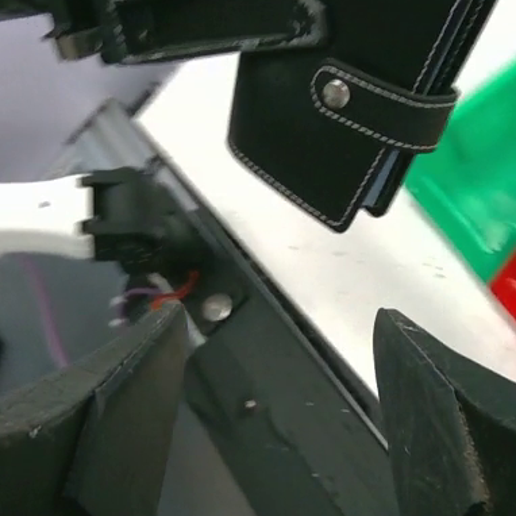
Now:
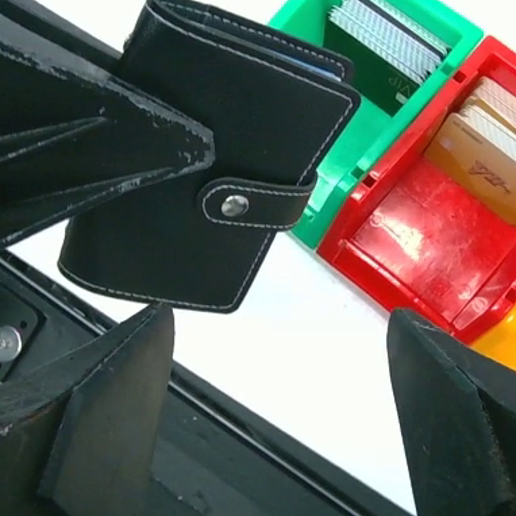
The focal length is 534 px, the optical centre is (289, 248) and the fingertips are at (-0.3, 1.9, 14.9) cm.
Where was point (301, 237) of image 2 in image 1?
[477, 269]
